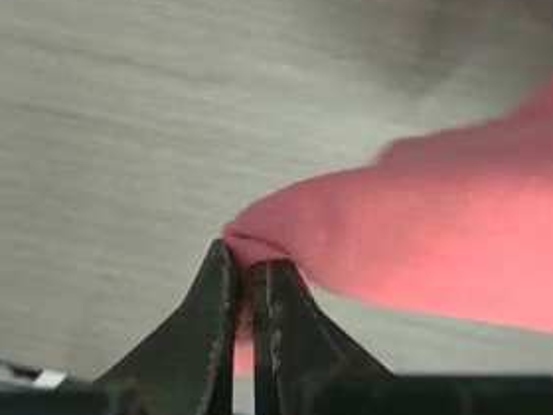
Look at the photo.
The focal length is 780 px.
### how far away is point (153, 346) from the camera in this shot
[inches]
3.7

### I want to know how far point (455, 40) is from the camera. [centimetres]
25.3

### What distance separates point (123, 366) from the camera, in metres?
0.087

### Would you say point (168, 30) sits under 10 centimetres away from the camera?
nope

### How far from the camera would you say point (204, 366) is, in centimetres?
8.7

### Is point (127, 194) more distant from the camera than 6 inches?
yep

